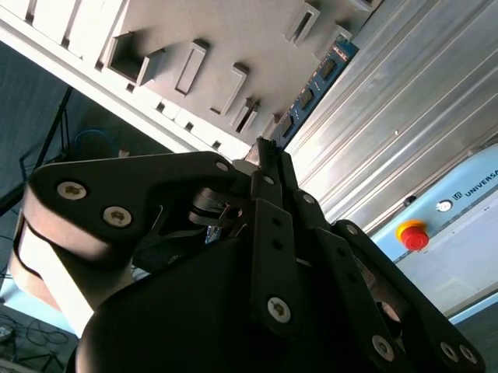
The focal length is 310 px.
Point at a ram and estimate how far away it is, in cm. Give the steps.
Position in the image: (316, 81)
Edges: (276, 144), (349, 41)
Apparent size = √((349 - 276)² + (144 - 41)²) = 126 px
Actual size ≈ 6.0 cm
Distance from the camera = focal length × actual size / apparent size = 310 × 6.0 / 126 = 14.8 cm
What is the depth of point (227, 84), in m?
0.328
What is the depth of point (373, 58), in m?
0.314
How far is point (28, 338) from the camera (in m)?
2.218
